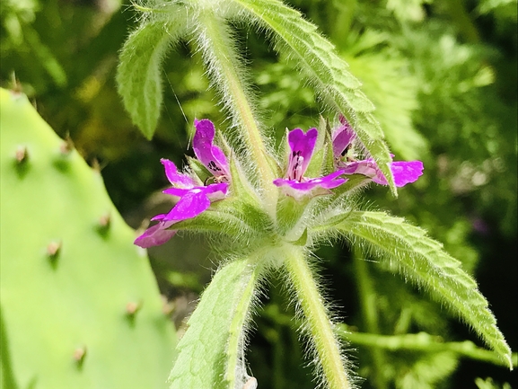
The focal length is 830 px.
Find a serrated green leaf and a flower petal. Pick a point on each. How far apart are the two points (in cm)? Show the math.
Serrated green leaf: at (428, 270), depth ≈ 10.2 cm
Flower petal: at (378, 177), depth ≈ 9.9 cm
Offset across the image ≈ 1.3 cm
Depth offset = 10.2 - 9.9 = 0.3 cm
Straight-line distance = √(offset across the image² + depth offset²) = √(1.3² + 0.3²) = 1.3 cm
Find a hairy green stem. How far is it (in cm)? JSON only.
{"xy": [235, 94], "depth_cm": 10.2}
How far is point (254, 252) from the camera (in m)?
0.101
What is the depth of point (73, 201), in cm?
11.9
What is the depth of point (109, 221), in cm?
11.9
